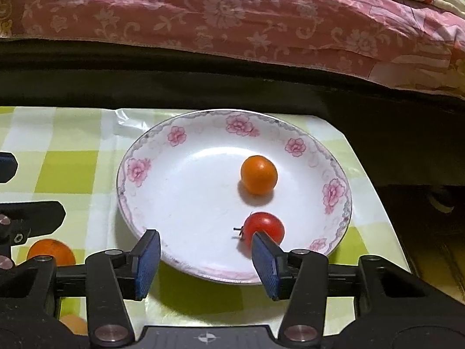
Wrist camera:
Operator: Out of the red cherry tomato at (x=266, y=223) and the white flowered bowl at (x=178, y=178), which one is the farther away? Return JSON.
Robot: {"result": "white flowered bowl"}
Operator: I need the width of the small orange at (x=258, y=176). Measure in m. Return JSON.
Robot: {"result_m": 0.030}
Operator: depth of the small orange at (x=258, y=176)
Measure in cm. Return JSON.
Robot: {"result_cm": 25.7}
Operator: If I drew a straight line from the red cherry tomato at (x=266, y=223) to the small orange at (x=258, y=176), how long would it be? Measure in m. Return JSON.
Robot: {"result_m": 0.051}
